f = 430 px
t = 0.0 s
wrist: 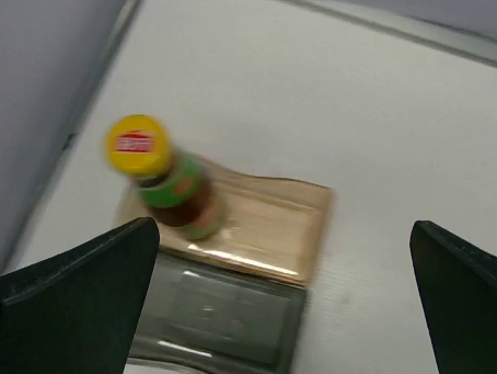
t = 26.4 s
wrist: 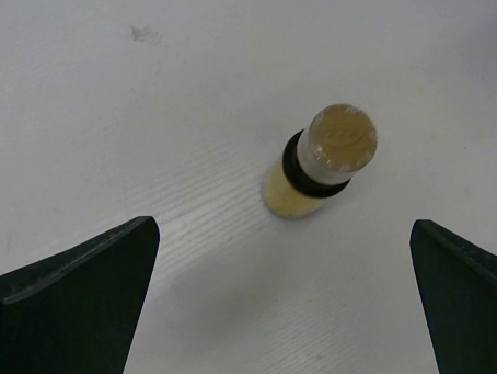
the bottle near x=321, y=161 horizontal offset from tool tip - Right 1.4 centimeters.
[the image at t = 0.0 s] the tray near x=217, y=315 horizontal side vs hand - Left.
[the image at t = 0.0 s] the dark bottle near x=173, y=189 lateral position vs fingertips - Left 7.0 centimeters.
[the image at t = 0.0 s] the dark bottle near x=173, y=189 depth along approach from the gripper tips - 7.4 centimeters.
